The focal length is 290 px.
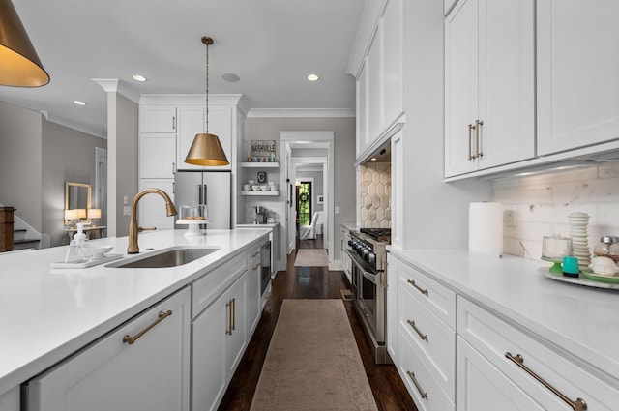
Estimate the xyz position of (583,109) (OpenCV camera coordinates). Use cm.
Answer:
(90, -31, 93)

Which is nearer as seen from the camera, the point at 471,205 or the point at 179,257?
the point at 471,205

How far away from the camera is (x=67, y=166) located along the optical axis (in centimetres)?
591

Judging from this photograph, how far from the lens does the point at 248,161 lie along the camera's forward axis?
5.00 m

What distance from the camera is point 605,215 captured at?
1.14 meters

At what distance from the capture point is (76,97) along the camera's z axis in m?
4.55

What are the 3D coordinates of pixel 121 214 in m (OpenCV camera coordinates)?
(-2.70, 0.12, 4.11)

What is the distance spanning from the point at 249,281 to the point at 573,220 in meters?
1.93

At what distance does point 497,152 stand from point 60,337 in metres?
1.68

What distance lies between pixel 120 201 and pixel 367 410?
410 centimetres

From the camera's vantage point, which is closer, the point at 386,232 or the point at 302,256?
the point at 386,232

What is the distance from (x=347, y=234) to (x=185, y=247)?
7.61 feet

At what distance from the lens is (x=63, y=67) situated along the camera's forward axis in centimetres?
356

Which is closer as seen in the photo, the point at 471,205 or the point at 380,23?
the point at 471,205

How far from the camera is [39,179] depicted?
5281 millimetres

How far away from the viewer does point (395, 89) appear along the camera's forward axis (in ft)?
6.58

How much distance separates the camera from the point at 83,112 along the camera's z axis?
5.30m

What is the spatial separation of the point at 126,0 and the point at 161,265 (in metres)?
2.24

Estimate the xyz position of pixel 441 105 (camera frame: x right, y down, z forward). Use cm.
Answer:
(85, -64, 184)

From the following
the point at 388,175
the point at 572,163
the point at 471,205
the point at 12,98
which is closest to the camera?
the point at 572,163

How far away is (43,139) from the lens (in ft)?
17.5

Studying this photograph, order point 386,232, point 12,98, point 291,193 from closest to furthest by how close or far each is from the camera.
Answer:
point 386,232
point 12,98
point 291,193

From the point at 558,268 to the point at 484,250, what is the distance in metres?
0.49
